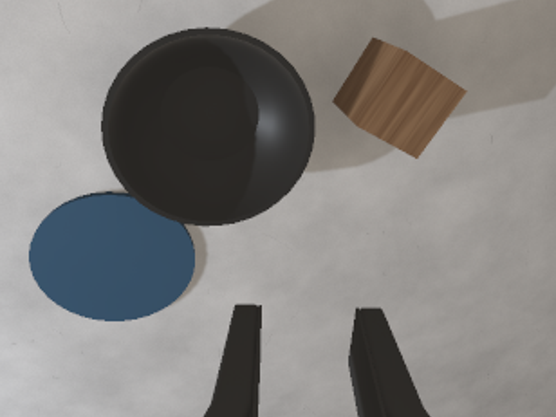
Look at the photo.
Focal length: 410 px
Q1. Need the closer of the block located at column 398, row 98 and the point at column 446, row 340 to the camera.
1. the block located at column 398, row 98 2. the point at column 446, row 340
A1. 1. the block located at column 398, row 98

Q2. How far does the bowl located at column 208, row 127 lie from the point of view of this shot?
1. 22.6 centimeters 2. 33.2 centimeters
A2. 1. 22.6 centimeters

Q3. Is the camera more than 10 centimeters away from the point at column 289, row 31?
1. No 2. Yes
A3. 2. Yes

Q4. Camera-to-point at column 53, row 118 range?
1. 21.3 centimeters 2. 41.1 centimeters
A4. 1. 21.3 centimeters

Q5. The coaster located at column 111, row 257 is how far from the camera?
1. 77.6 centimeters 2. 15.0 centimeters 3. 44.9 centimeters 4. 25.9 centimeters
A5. 4. 25.9 centimeters

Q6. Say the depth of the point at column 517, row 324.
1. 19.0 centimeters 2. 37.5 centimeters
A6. 2. 37.5 centimeters

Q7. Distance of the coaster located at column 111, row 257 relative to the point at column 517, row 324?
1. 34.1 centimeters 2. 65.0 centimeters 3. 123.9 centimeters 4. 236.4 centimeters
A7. 1. 34.1 centimeters

